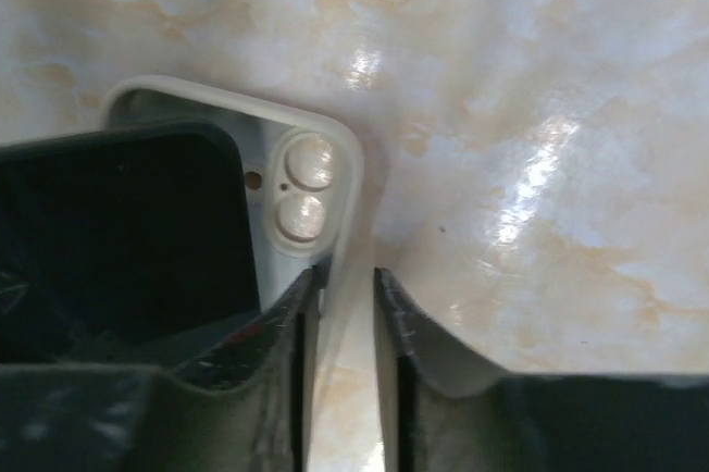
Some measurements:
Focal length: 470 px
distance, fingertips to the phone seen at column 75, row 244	76mm.
